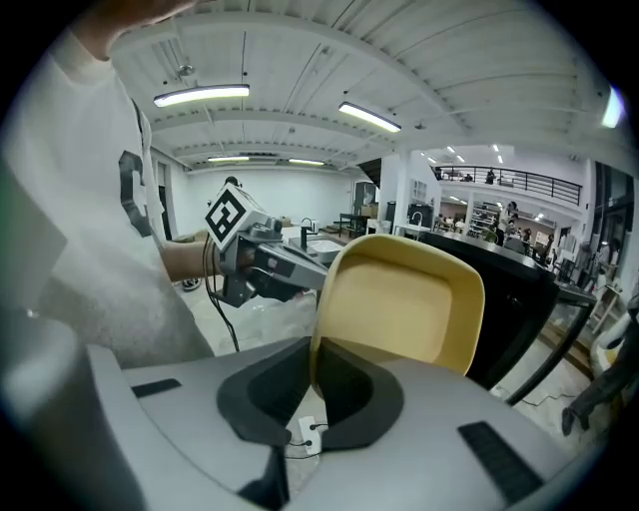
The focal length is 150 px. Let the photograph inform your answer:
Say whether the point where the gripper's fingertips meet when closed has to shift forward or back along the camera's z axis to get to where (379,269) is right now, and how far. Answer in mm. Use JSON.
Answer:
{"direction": "forward", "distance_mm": 28}

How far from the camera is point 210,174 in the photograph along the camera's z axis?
3759mm

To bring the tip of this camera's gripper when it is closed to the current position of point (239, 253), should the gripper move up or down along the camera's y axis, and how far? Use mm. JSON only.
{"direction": "up", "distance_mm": 63}

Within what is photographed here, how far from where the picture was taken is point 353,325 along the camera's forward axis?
0.420 feet

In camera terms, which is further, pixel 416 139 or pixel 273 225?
pixel 416 139

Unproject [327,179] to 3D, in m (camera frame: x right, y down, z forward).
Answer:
(0.380, -2.914, 4.912)

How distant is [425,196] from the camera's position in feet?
12.749

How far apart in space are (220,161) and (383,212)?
515.2 centimetres

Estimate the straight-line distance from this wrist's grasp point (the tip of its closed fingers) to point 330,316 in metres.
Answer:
0.027

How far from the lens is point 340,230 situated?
5.077 m

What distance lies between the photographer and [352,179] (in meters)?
5.158

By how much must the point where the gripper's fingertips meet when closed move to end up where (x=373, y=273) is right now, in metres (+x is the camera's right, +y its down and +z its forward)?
(0.059, -0.042, 0.028)

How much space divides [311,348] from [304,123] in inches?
137.77

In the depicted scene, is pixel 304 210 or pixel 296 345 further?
pixel 304 210

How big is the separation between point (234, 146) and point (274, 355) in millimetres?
4882

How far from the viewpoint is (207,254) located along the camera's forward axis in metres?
0.203

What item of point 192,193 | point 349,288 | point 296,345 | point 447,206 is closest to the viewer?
point 296,345

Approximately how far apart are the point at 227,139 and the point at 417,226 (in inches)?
199.90

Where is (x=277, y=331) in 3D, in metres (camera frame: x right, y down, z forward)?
(-0.385, 0.675, 1.346)

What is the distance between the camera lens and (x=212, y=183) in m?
3.864

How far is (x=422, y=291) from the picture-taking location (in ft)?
0.452

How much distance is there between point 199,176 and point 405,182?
5943mm

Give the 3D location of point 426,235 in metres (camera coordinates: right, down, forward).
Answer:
(0.346, -0.084, 0.410)

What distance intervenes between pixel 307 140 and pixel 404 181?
2.705 m

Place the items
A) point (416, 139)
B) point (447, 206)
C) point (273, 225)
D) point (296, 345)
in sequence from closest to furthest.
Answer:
1. point (296, 345)
2. point (273, 225)
3. point (416, 139)
4. point (447, 206)

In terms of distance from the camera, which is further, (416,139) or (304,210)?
(304,210)

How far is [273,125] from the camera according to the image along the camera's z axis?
249.8 centimetres
